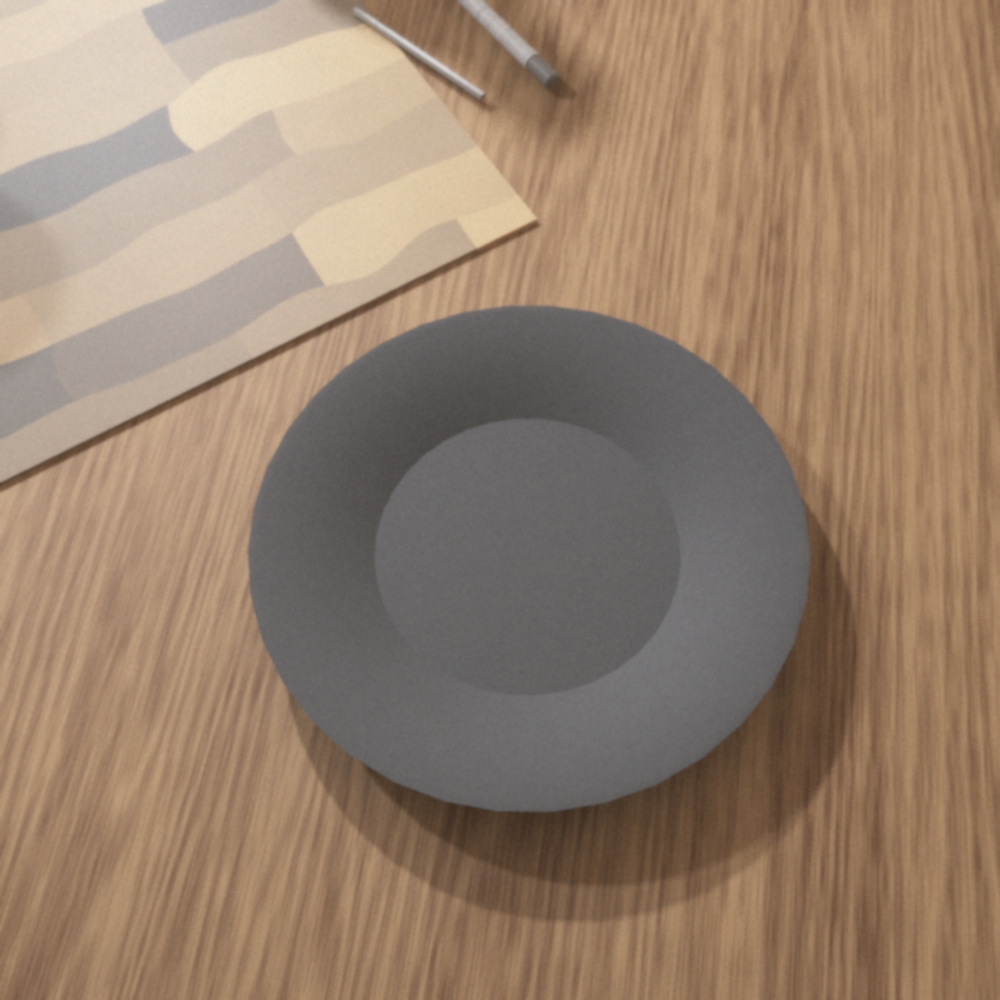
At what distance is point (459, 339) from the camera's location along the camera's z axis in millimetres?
388

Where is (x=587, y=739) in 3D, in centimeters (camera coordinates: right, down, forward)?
(2.4, 6.6, 32.8)

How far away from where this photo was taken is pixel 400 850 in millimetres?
327

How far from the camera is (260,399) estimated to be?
39.7 centimetres

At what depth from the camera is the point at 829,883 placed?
1.049 ft

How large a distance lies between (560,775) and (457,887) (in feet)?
0.135

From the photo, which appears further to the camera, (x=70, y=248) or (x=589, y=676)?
(x=70, y=248)

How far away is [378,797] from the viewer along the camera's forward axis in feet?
1.096

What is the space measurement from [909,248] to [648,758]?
0.696 ft

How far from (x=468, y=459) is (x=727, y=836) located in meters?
0.138

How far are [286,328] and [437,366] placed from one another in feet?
0.195

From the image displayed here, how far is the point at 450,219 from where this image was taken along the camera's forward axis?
428 millimetres

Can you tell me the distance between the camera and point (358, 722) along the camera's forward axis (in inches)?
12.96

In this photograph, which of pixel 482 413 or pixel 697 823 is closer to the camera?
pixel 697 823

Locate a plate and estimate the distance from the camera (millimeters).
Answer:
(528,558), 363 millimeters

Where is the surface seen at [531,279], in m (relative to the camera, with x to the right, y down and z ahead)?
(0.011, -0.077, 0.417)

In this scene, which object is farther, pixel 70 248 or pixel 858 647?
pixel 70 248

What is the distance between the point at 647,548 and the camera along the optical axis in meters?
0.363
